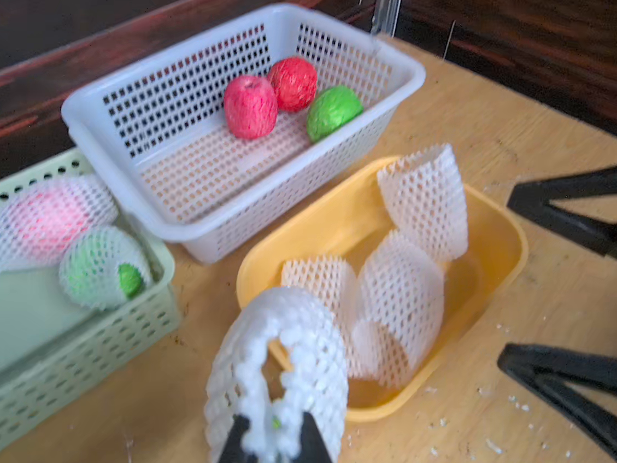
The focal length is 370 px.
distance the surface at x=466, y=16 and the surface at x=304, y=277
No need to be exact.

It's about 53 cm.

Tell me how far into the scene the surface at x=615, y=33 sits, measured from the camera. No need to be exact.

Around 51 cm.

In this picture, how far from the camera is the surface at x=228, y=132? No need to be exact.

The surface at x=228, y=132 sits about 50 cm away.

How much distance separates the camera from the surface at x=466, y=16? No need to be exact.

The surface at x=466, y=16 sits about 62 cm away.

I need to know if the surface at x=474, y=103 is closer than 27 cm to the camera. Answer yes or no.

No

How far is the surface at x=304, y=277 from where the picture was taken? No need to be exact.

Roughly 33 cm from the viewpoint.

